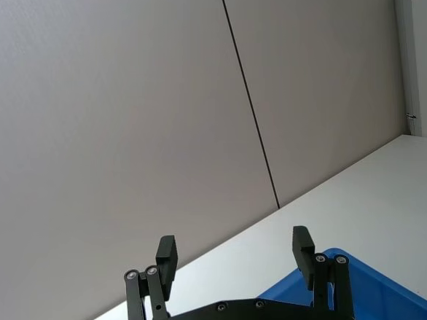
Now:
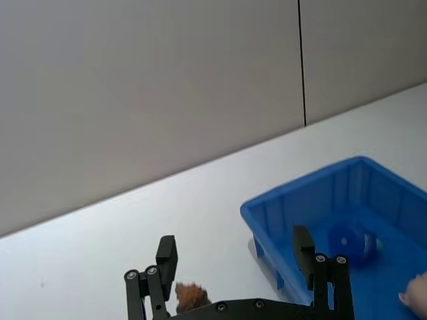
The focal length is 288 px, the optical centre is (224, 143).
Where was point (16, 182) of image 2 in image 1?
out of view
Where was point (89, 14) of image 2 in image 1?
[46, 146]
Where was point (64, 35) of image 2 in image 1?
[21, 170]
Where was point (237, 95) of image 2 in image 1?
[205, 194]
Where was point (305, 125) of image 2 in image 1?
[279, 207]
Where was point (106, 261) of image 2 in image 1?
out of view
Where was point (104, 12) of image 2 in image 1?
[62, 142]
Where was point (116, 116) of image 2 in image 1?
[82, 240]
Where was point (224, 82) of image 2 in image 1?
[190, 184]
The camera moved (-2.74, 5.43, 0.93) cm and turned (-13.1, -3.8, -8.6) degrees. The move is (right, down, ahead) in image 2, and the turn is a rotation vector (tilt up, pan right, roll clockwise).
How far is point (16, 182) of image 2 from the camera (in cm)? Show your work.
Match in image 1: out of view, so can't triangulate
Depth by eye ≈ 43.1 cm
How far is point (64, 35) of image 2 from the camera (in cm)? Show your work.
Match in image 1: (21, 170)
Lens distortion: small
With the camera's turn undone = (21, 170) rotated by (13.1, 3.8, 8.6) degrees = (49, 76)
Parallax in y = 76 - 35 = 41 px
Pixels from centre = 76 - 143 = -67 px
Depth = (focal length * move down - pixels from centre * move ahead) / parallax = (288 * 5.43 - (-67) * 0.93) / 41 = (1563.84 - (-62.31)) / 41 = 1626.15 / 41 = 39.7 cm
